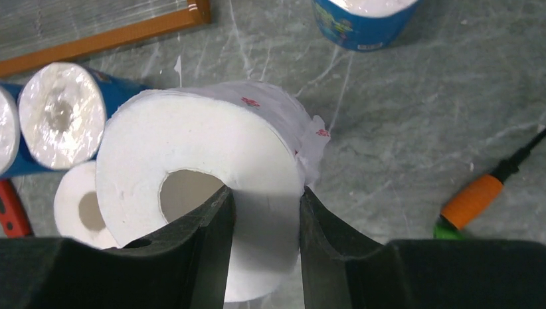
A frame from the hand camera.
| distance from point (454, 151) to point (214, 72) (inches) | 11.6 |
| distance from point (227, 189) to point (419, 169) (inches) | 10.2 |
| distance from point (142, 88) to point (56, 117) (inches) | 4.1 |
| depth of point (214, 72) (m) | 0.366 |
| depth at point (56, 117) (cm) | 29.7 |
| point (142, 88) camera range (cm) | 37.1 |
